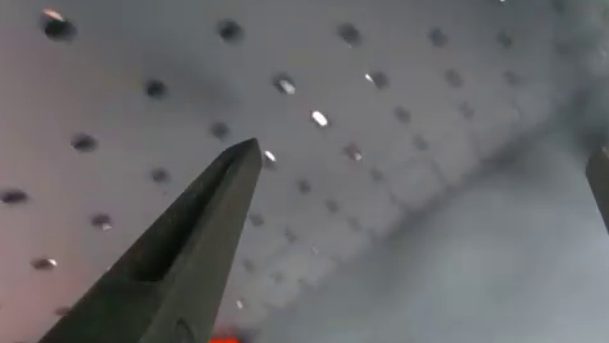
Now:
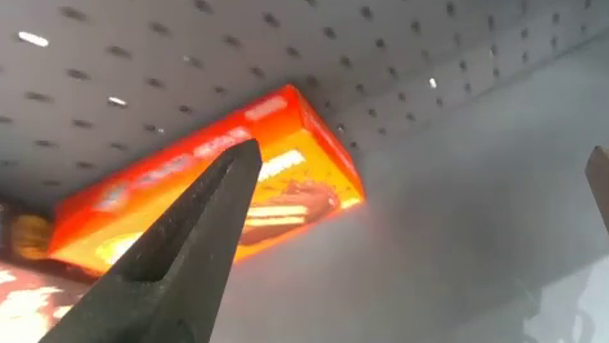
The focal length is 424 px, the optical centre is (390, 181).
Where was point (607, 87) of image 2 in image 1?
[556, 212]
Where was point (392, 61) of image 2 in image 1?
[240, 257]
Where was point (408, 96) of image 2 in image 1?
[288, 269]
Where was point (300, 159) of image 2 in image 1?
out of view
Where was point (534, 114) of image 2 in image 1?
[465, 260]
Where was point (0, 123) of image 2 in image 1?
out of view
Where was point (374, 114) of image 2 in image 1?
[245, 299]
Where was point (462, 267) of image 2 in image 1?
out of view
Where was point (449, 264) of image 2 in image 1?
out of view
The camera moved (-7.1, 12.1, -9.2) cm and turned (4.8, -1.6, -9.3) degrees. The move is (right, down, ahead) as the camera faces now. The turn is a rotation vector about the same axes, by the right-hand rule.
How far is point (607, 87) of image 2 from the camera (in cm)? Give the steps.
In image 1: (556, 212)
Lens distortion: small
Without the rotation = (556, 212) rotated by (-4.8, 1.6, 9.3) degrees = (562, 277)
Disparity in y = 277 - 87 = 190 px
Pixels from centre = 277 - 181 = 96 px
Depth = (focal length * move down - pixels from centre * move ahead) / disparity = (424 * 12.1 - 96 * (-9.2)) / 190 = (5130.4 - (-883.2)) / 190 = 6013.6 / 190 = 31.7 cm
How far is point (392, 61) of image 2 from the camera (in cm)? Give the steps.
In image 1: (240, 257)
Lens distortion: small
Without the rotation = (240, 257) rotated by (-4.8, 1.6, 9.3) degrees = (238, 269)
Disparity in y = 269 - 61 = 208 px
Pixels from centre = 269 - 181 = 88 px
Depth = (focal length * move down - pixels from centre * move ahead) / disparity = (424 * 12.1 - 88 * (-9.2)) / 208 = (5130.4 - (-809.6)) / 208 = 5940 / 208 = 28.6 cm
